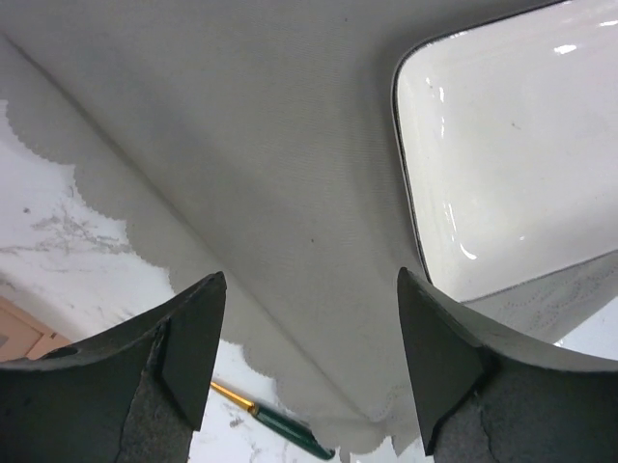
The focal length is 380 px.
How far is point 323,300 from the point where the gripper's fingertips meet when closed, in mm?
107

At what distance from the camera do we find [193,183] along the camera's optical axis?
0.214 m

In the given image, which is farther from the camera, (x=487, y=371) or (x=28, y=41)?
(x=28, y=41)

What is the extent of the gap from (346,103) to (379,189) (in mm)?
55

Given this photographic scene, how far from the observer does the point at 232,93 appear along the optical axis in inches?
7.96

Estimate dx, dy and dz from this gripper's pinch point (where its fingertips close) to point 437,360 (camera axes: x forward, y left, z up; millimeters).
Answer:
(-50, -34, -15)

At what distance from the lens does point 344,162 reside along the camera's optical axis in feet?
0.739

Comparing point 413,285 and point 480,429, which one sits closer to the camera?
point 480,429

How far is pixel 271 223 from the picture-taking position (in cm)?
23.0

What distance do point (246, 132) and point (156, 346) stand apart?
0.149 m

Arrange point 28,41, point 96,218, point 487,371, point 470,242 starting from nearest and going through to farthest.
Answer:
point 487,371, point 28,41, point 96,218, point 470,242

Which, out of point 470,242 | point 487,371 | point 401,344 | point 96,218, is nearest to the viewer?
point 487,371

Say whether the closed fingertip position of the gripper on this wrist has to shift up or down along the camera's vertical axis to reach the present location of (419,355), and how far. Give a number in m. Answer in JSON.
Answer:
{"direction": "down", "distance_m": 0.020}

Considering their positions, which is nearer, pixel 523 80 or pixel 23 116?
pixel 23 116

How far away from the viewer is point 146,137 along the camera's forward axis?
0.661 ft

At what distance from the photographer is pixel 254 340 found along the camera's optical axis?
0.259 m

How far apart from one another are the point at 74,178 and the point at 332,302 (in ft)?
0.555

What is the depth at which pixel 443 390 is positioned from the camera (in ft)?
0.312

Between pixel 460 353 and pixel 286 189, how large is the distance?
0.158 metres

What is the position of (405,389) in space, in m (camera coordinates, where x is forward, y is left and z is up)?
(0.294, -0.071, -0.122)

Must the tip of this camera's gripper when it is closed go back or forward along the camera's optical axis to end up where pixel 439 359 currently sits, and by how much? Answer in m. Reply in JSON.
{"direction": "back", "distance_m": 0.051}

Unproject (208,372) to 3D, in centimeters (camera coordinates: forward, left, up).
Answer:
(12.5, 3.5, -4.7)

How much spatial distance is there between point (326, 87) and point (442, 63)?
0.067 m

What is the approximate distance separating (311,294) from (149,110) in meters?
0.145

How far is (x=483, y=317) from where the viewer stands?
0.312 feet

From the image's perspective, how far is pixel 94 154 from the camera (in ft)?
0.663

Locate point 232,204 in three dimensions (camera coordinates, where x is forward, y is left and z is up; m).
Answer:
(0.222, 0.048, 0.016)
